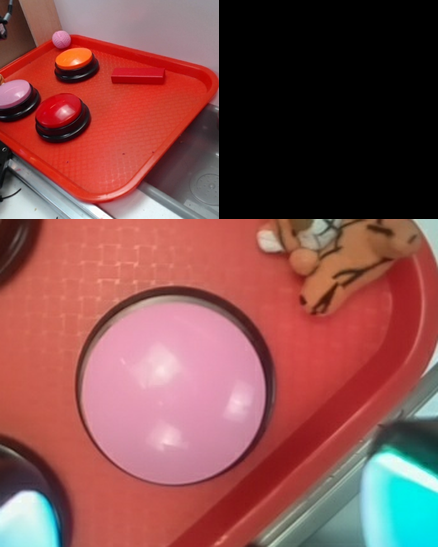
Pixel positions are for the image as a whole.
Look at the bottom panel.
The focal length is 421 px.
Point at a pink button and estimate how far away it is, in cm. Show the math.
Position in the image: (173, 386)
Edges: (175, 288), (175, 485)
Apparent size = 485 - 288 = 197 px
Physical size: about 7.9 cm
Depth = focal length * physical size / apparent size = 421 * 7.9 / 197 = 16.9 cm
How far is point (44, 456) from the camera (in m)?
0.19
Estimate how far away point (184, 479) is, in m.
0.16
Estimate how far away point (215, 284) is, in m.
0.20
